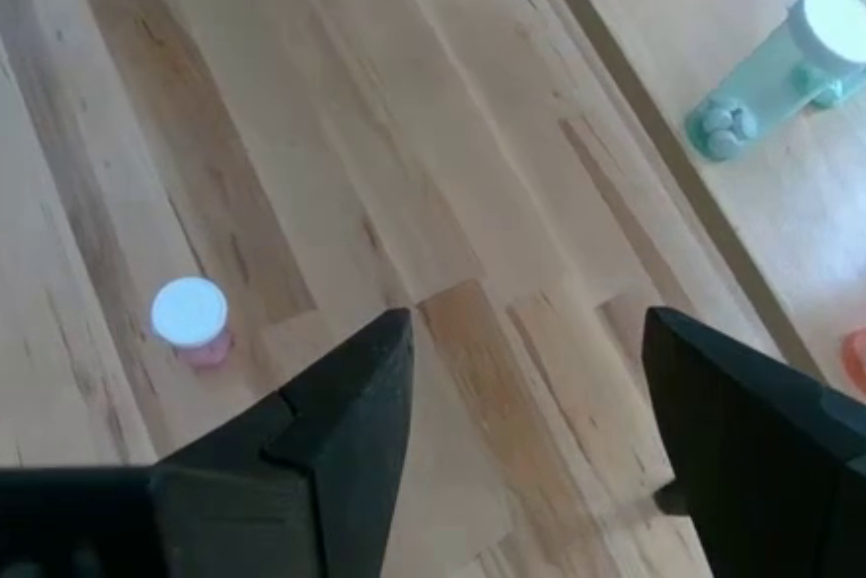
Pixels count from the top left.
From the image, the width of the white cap at pixel 192,308 is estimated at 2.6cm.
Measured from the camera, the white cap at pixel 192,308 is 24.0cm away.
